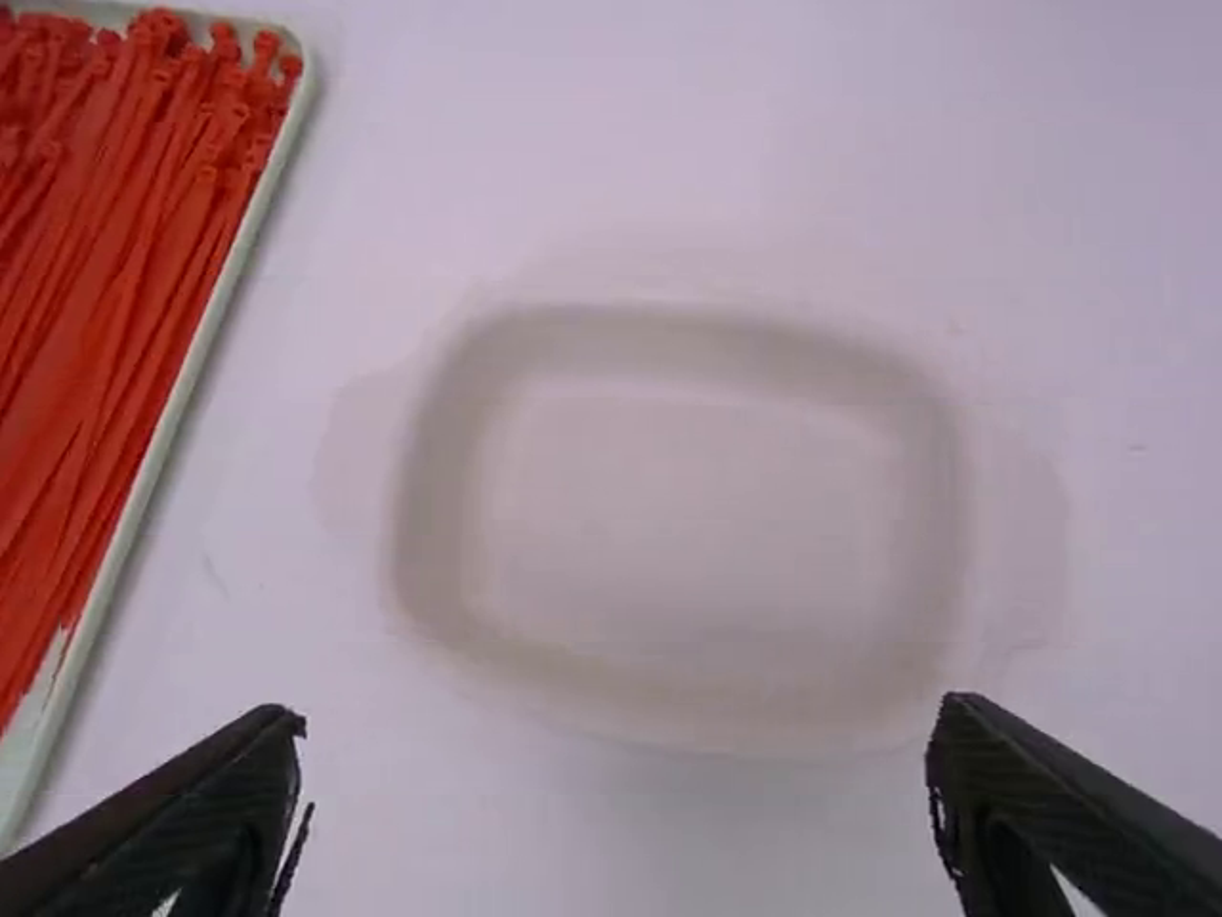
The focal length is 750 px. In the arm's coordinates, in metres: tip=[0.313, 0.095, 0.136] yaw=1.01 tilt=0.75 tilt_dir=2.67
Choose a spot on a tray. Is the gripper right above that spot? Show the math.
Tray: pixel (62, 663)
Going straight down, the gripper lands at: (663, 713)
Gap right in the image ≈ -0.222 m
Gap up in the image ≈ 0.017 m
Image right, in the arm's axes = (cos(yaw), sin(yaw)) = (cos(1.01), sin(1.01)) = (0.532, 0.847)
Image up, in the arm's axes = (-sin(yaw), cos(yaw)) = (-0.847, 0.532)
Move = gap right × image right + gap up × image up = -0.222 × (0.532, 0.847) + 0.017 × (-0.847, 0.532) = (-0.133, -0.179) m
Target = tip + move = (0.313, 0.095) + (-0.133, -0.179) = (0.180, -0.084) m
Length of the move = √((-0.133)² + (-0.179)²) = 0.223 m
Lined up (within 0.02 m)? 0.223 ≥ 0.02, so no
